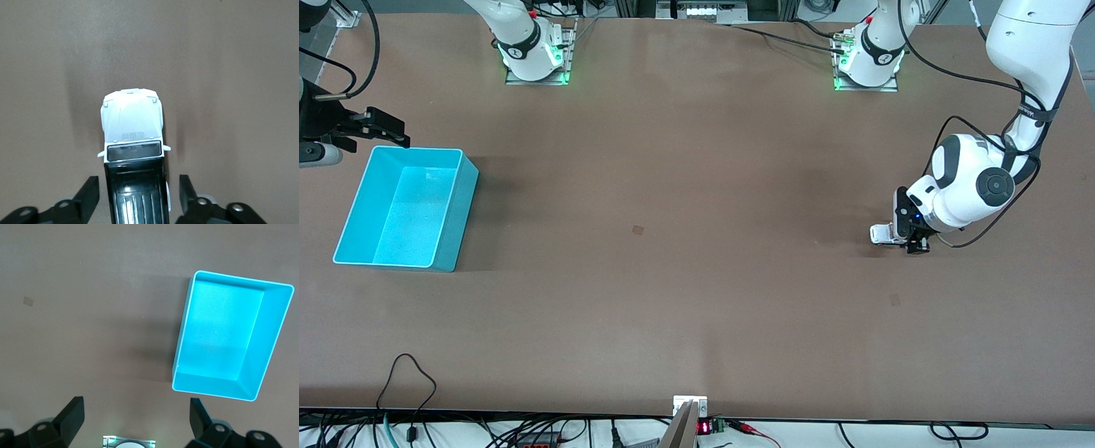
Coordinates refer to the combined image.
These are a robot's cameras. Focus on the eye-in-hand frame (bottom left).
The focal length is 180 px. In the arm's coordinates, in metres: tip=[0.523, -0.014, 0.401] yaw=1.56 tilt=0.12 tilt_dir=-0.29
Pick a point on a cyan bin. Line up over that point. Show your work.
Cyan bin: pixel (276, 336)
Going straight down, the gripper lands at: (150, 325)
Offset right in the image ~ 0.319 m
Offset up in the image ~ -0.012 m
Image right, in the arm's axes = (cos(yaw), sin(yaw)) = (cos(1.56), sin(1.56)) = (0.011, 1.000)
Image up, in the arm's axes = (-sin(yaw), cos(yaw)) = (-1.000, 0.011)
Move = offset right * image right + offset up * image up = 0.319 * (0.011, 1.000) + (-0.012) * (-1.000, 0.011) = (0.016, 0.319) m
Target = tip + move = (0.523, -0.014) + (0.016, 0.319) = (0.539, 0.305) m
Distance to move = sqrt(0.016**2 + 0.319**2) = 0.319 m
Lined up before moving (within 0.02 m)? 0.319 >= 0.02, so no
